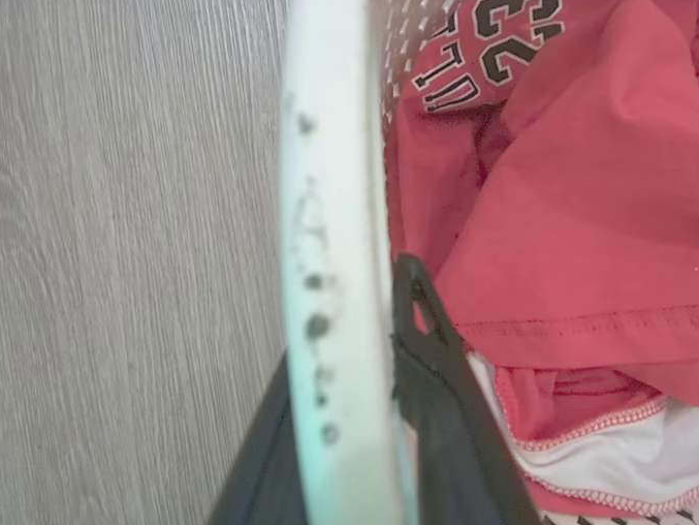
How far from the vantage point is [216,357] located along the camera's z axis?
37.4 centimetres

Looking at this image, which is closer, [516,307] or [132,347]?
[516,307]

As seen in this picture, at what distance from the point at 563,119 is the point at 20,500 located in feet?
1.436

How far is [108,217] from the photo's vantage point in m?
0.370

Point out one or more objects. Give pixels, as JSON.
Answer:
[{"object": "white handle", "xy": [330, 109]}]

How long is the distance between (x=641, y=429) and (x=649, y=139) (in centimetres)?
10.9

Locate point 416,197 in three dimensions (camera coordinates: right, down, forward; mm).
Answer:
(23, -23, 173)

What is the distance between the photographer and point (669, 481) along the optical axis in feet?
0.603

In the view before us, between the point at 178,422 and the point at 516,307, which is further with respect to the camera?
the point at 178,422

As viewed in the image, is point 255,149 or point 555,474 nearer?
point 555,474

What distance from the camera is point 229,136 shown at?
364 millimetres

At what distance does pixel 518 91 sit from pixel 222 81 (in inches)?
10.38

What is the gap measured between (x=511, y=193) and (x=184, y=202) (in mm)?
276

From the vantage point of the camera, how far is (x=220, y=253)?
0.369 meters

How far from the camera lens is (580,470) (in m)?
0.179

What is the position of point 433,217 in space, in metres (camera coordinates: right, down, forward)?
(0.029, -0.016, 0.175)

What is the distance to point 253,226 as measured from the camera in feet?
1.205

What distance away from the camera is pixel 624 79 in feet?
0.408
